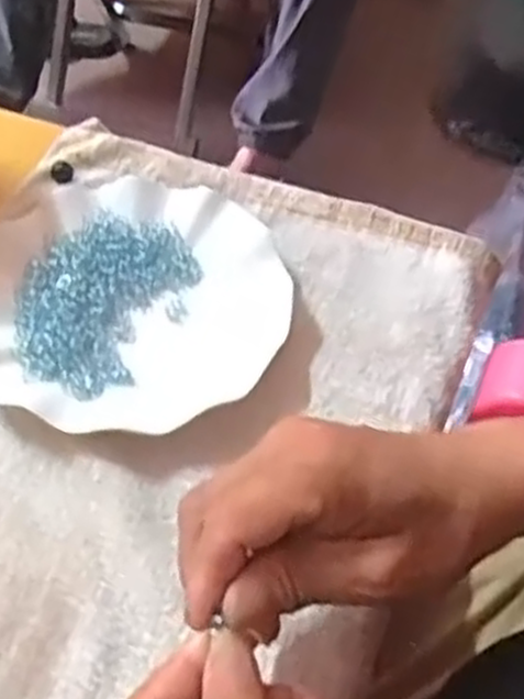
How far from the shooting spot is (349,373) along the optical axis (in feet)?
1.592

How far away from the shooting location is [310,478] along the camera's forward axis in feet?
0.995

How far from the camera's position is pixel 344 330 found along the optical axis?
0.503 metres

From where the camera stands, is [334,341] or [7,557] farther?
[334,341]

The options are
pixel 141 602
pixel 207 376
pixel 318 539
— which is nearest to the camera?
pixel 318 539

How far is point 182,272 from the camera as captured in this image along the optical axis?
20.05 inches

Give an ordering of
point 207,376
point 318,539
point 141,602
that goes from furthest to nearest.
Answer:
point 207,376 > point 141,602 > point 318,539

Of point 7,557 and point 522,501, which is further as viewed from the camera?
point 7,557

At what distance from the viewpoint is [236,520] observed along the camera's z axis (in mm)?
309

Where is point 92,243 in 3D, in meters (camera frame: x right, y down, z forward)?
(-0.103, -0.064, 0.503)

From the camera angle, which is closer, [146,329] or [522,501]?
[522,501]

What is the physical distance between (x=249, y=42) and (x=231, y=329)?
858 millimetres

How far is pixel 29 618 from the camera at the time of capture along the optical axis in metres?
0.383

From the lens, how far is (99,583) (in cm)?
39.6

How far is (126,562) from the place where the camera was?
40.2 cm

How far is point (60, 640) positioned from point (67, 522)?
56 millimetres

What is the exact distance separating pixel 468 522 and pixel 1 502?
22.5cm

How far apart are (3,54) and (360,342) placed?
1.036 m

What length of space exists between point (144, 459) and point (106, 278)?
12.0 cm

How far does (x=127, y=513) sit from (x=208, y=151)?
3.165ft

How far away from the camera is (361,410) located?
470 mm

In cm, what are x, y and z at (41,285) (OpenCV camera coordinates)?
(-12.9, -3.7, 48.2)

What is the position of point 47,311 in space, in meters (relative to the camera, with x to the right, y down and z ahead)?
(-0.121, -0.021, 0.468)
